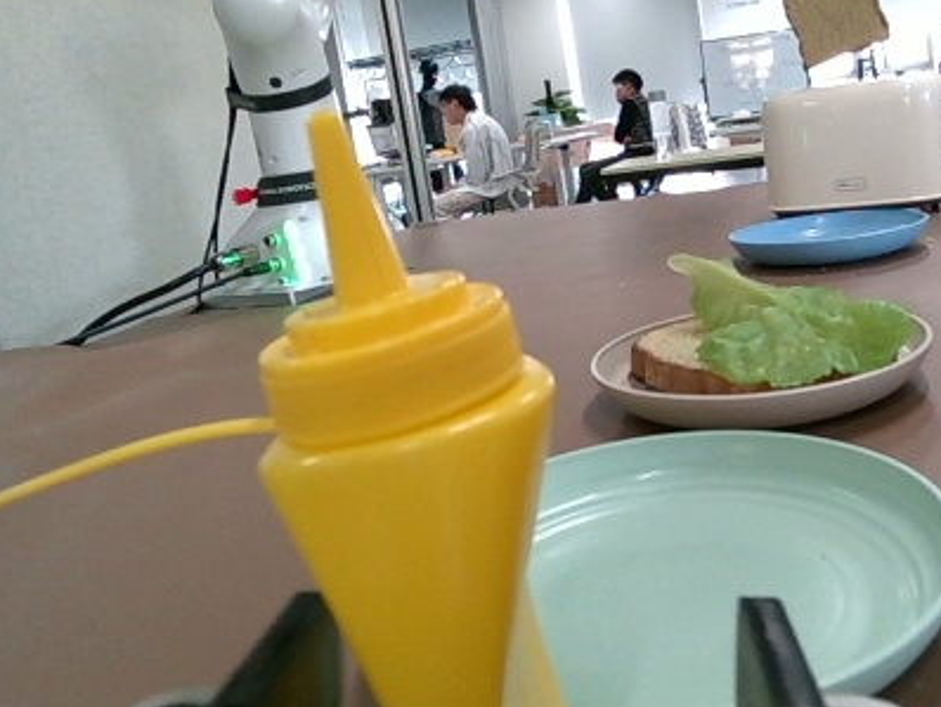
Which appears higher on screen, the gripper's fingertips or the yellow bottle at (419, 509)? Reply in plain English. In the frame, the yellow bottle at (419, 509) appears higher than the gripper's fingertips.
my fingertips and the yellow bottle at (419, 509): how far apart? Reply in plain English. Right now, the yellow bottle at (419, 509) is 5.2 centimeters from the gripper tips.
